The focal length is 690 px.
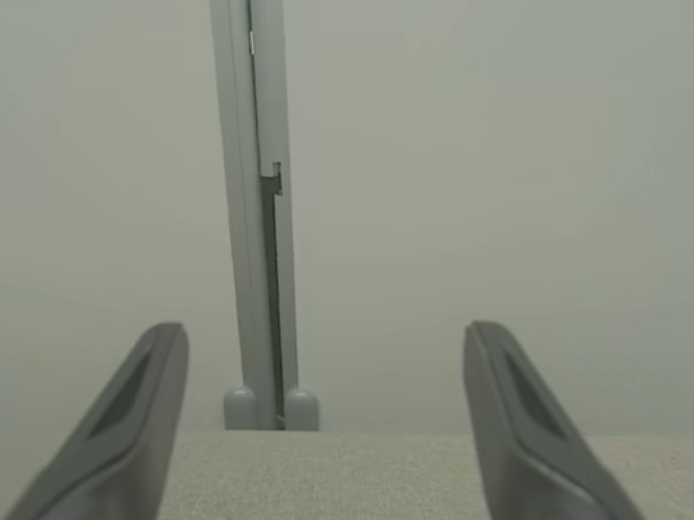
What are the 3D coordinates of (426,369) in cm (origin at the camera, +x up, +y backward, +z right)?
(-11.9, -74.7, 8.6)

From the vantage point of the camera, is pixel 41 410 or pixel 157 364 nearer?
pixel 157 364

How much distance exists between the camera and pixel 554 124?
26.37 inches

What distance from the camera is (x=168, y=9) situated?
66.2 cm

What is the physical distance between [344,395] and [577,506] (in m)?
0.699

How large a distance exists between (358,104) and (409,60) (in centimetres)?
6.3

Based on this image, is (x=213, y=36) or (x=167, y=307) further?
(x=167, y=307)

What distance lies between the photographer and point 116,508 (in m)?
0.077

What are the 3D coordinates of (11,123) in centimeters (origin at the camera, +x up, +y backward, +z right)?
(14.2, -69.7, -34.6)

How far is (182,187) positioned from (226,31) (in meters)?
0.161

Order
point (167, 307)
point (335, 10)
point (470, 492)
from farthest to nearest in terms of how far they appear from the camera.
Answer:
point (167, 307) > point (335, 10) > point (470, 492)

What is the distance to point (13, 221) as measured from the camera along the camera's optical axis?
72.6 cm

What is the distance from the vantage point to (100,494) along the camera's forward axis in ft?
0.245

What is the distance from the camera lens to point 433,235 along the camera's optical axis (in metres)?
0.706

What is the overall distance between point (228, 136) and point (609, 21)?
37.4 centimetres

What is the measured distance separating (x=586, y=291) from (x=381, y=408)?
250 mm

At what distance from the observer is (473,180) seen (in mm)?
688

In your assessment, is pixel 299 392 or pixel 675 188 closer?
pixel 675 188

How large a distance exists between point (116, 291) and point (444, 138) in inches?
15.15

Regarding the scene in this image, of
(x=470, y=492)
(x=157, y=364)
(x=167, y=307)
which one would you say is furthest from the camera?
(x=167, y=307)

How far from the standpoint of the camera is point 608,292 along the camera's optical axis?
711mm

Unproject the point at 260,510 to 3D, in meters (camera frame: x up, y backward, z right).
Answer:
(-0.135, -0.364, -0.046)

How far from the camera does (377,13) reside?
65.2cm
